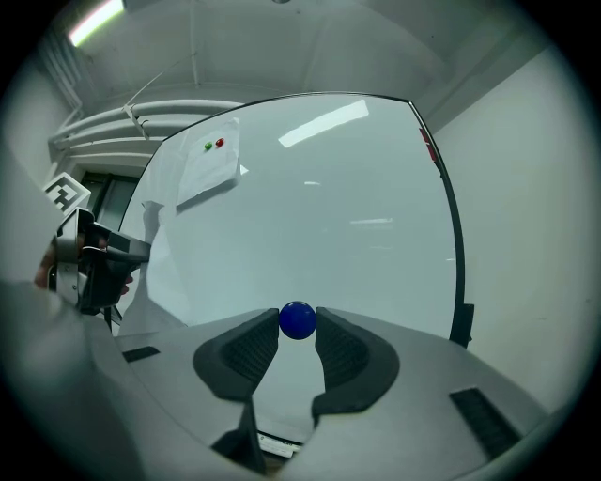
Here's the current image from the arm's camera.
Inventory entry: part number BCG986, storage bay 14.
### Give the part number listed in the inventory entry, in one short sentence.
The part number is BCG986.

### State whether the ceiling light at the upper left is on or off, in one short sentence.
The ceiling light is on.

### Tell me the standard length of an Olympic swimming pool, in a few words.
50 metres

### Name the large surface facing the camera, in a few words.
A glossy whiteboard

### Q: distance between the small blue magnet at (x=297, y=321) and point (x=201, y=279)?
That's roughly 23.1 cm.

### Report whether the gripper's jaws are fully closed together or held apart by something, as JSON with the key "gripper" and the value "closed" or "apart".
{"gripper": "apart"}

